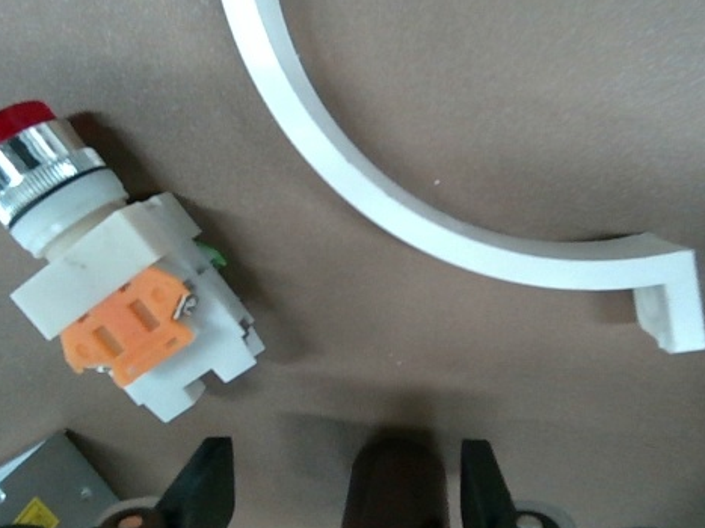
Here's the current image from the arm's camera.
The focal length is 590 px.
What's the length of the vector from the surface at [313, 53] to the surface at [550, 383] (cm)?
about 10.7 cm

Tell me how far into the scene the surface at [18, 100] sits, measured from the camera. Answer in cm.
about 15.5 cm

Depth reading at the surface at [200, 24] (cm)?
about 14.4 cm

